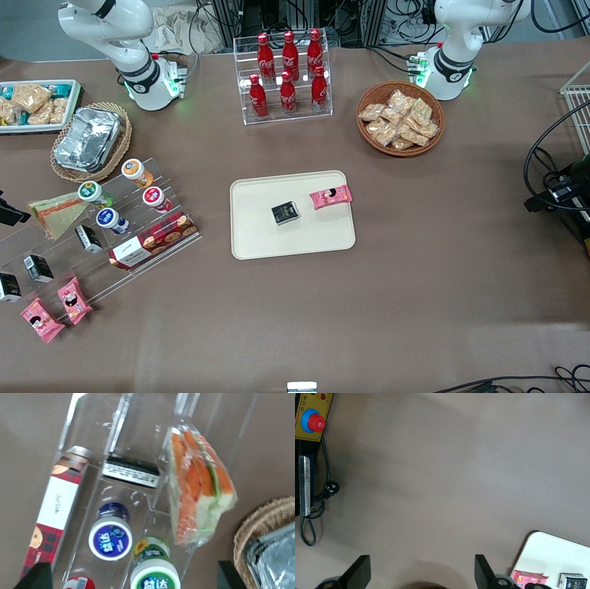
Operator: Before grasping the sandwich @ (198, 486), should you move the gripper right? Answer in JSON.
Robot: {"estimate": true}
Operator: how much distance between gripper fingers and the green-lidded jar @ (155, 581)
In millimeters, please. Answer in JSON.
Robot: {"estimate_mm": 176}
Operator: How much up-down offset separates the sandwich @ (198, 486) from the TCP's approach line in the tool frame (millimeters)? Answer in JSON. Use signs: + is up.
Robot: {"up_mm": 16}
